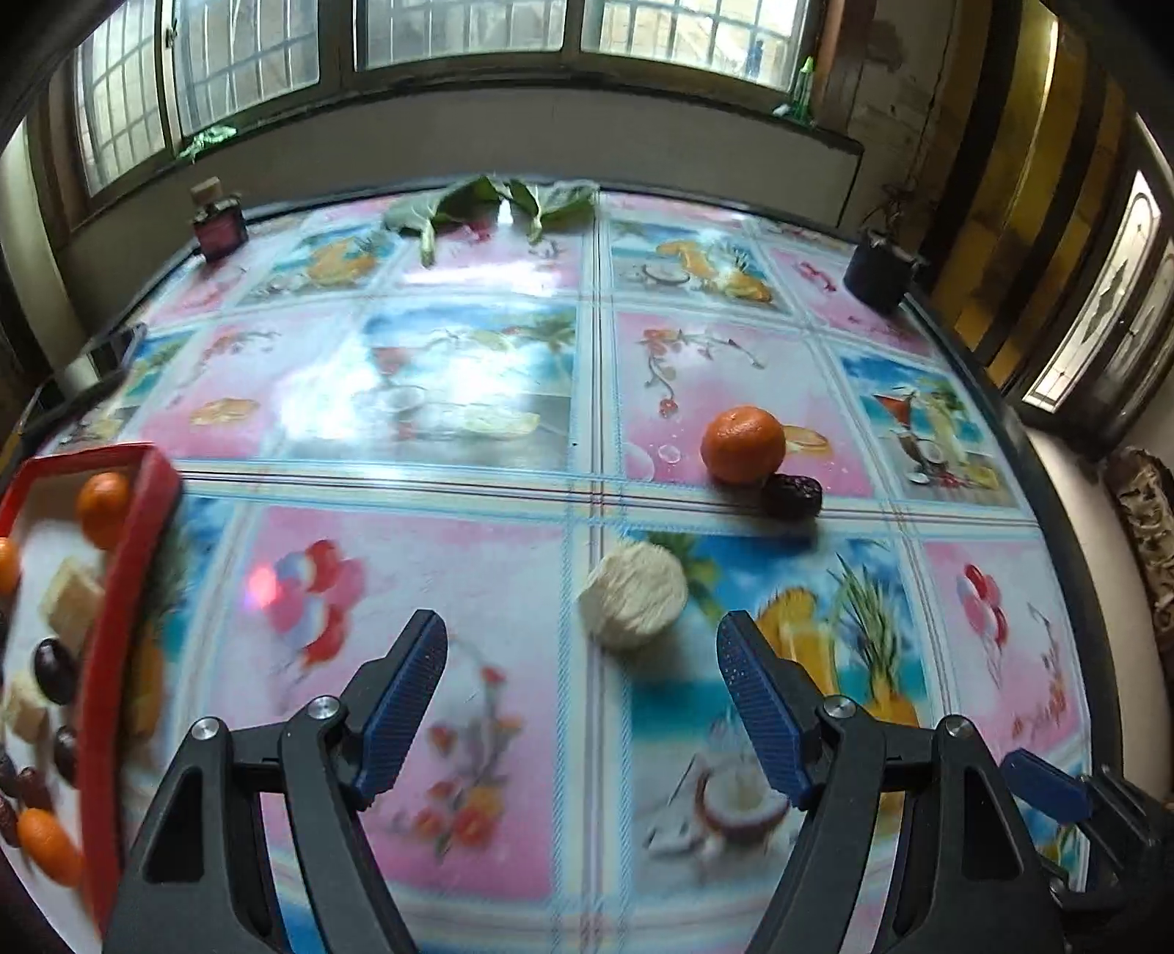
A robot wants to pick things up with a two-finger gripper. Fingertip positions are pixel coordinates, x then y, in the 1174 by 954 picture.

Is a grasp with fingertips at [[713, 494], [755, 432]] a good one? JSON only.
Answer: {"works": true}

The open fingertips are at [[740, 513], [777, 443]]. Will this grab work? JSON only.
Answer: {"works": true}

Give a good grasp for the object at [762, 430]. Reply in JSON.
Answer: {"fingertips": [[711, 532], [790, 432]]}

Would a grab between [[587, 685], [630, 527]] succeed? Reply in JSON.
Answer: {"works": true}

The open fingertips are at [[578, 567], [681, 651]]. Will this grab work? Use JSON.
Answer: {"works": true}

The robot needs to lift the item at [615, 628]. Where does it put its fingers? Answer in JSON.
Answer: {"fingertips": [[558, 569], [702, 637]]}

